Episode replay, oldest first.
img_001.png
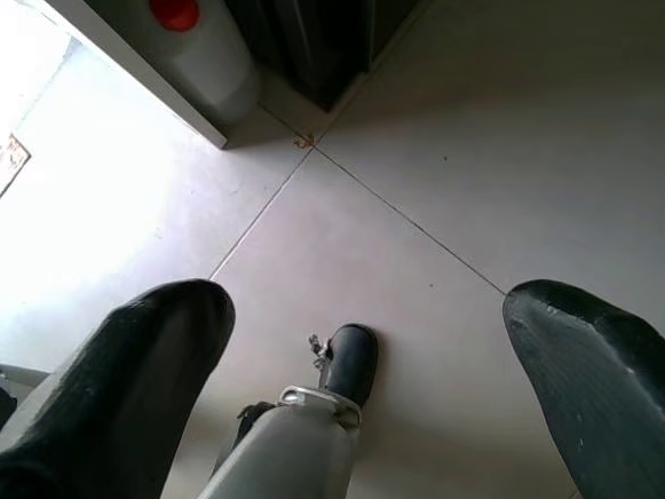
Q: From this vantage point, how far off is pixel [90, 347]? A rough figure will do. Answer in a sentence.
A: Relative to the camera, pixel [90, 347] sits at a depth of 7cm.
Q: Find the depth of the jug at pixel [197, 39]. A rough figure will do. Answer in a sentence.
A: Along the camera's viewing axis, the jug at pixel [197, 39] is 52cm out.
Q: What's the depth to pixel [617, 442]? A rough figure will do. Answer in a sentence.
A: Pixel [617, 442] sits 7cm from the camera.
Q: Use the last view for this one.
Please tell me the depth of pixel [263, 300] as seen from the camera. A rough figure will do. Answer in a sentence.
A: Pixel [263, 300] lies at roughly 69cm from the camera.
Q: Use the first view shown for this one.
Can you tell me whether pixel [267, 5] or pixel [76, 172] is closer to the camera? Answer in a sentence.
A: Measured from the camera, the closer of pixel [267, 5] and pixel [76, 172] is pixel [267, 5].
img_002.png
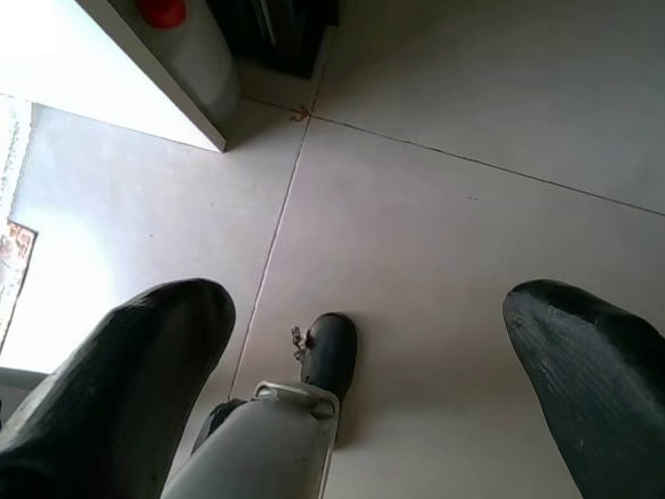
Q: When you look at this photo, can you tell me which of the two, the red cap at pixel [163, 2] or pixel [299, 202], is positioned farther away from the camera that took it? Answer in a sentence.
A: Out of the red cap at pixel [163, 2] and pixel [299, 202], the one further from the camera is pixel [299, 202].
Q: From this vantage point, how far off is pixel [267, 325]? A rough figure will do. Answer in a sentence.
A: The estimated depth of pixel [267, 325] from the camera is 69cm.
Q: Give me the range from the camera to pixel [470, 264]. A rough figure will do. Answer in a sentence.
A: The range from the camera to pixel [470, 264] is 70cm.
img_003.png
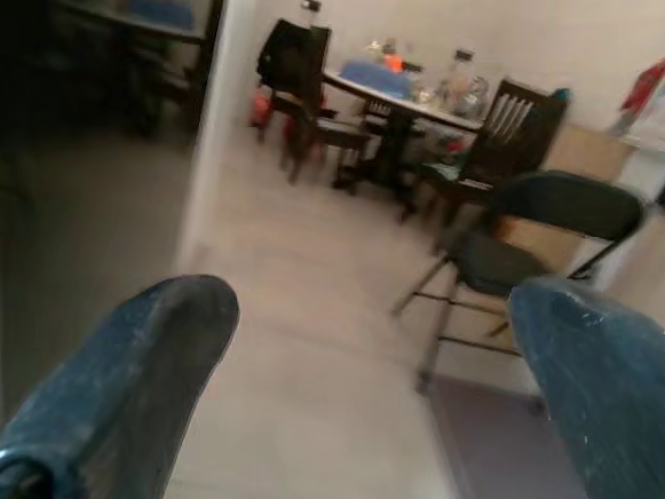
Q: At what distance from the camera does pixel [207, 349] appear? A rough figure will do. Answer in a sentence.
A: Relative to the camera, pixel [207, 349] sits at a depth of 9cm.
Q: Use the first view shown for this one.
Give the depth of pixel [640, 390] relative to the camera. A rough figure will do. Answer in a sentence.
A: Pixel [640, 390] has a depth from the camera of 6cm.
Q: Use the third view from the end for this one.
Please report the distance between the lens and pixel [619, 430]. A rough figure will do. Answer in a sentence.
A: The distance from the camera to pixel [619, 430] is 7cm.
